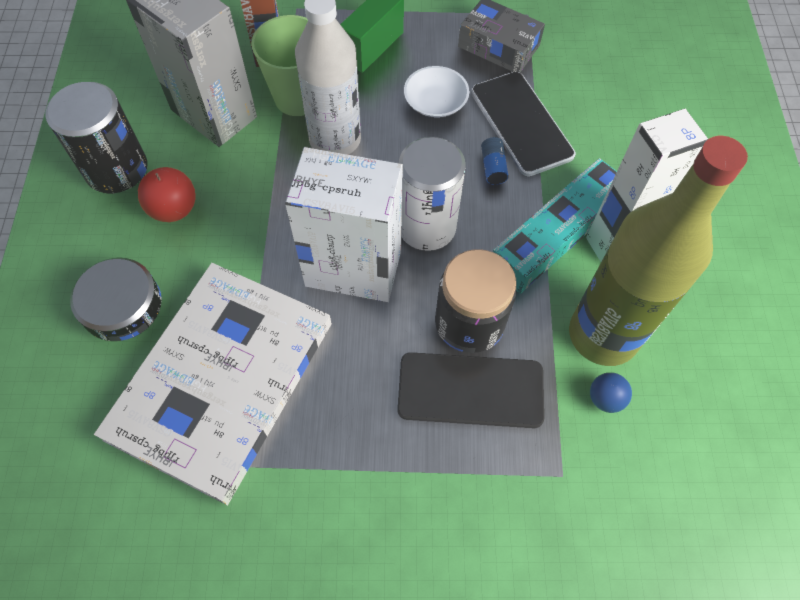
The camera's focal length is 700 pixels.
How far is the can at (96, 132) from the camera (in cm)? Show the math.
Physical size: about 12.4 cm
Opposite edges: (67, 87), (132, 187)
Size in pixels = sqrt((132 - 67)^2 + (187 - 87)^2) = 119 px
Distance = focal length * physical size / size in pixels = 700 * 12.4 / 119 = 72.9 cm
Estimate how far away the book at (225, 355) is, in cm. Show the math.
Physical size: about 20.8 cm
Opposite edges: (160, 470), (265, 286)
Size in pixels = sqrt((265 - 160)^2 + (470 - 286)^2) = 212 px
Distance = focal length * physical size / size in pixels = 700 * 20.8 / 212 = 68.7 cm
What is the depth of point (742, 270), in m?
0.781
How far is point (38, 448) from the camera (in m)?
0.685
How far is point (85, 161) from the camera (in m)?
0.760
